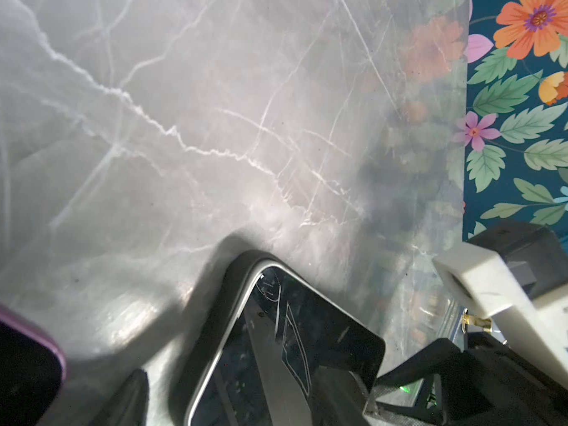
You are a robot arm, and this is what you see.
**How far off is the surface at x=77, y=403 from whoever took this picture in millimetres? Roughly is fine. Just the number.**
72

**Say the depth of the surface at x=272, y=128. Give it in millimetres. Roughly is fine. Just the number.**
134

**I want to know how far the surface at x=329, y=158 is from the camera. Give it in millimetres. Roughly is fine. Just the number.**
178

